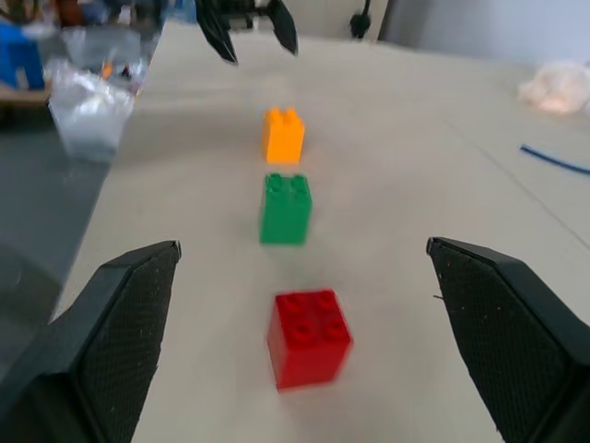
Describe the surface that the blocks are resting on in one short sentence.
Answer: The blocks are resting on a pale, light-coloured tabletop.
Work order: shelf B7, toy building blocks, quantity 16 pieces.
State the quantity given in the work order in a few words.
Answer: 16 pieces
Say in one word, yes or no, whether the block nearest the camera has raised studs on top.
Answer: Yes
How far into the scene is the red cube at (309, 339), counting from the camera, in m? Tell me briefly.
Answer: Estimated at 0.157 metres.
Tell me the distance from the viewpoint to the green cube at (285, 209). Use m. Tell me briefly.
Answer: 0.234 metres or so.
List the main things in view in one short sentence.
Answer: Red, green and orange-yellow toy blocks, black gripper fingers, a clear plastic bag and a thin blue strip are in view.
